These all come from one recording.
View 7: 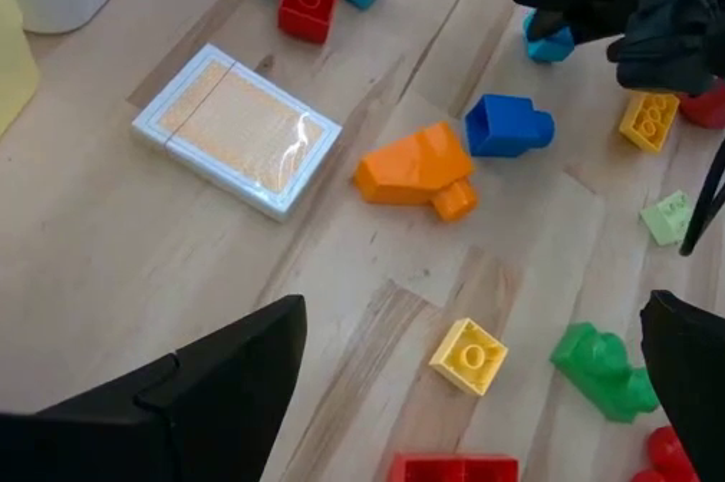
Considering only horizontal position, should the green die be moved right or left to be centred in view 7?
Left
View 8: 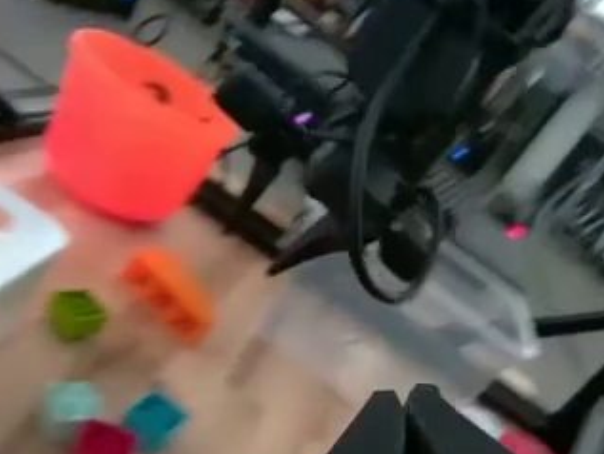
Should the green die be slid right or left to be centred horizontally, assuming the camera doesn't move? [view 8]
Right
